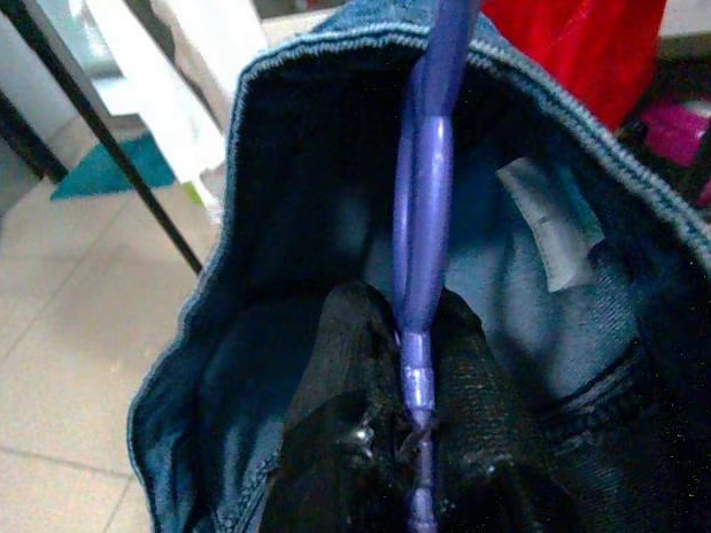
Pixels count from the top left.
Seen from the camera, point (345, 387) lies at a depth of 0.062 m.
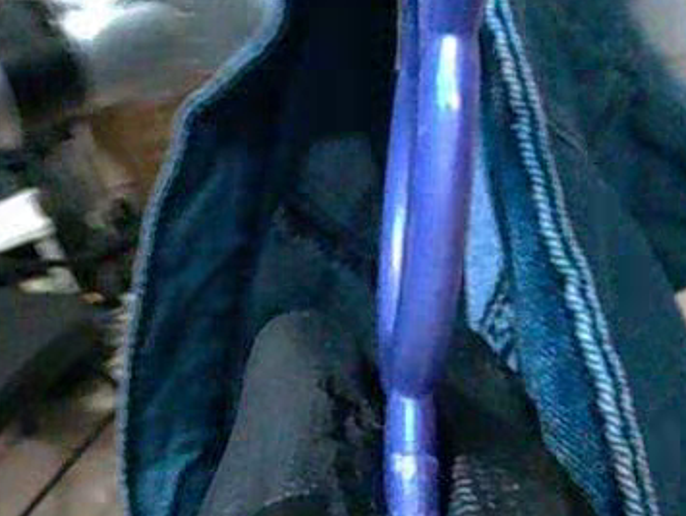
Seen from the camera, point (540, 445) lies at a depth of 0.069 m.
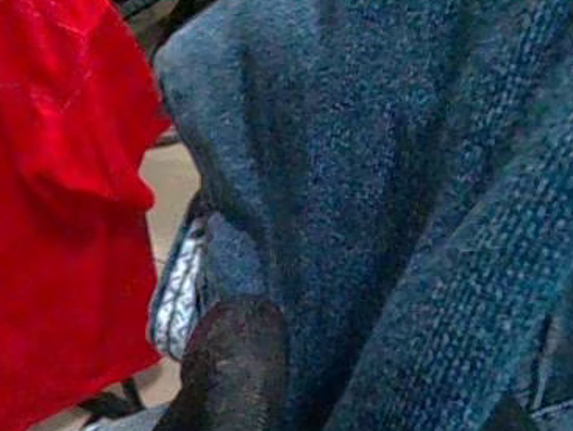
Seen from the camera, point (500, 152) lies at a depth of 0.067 m.
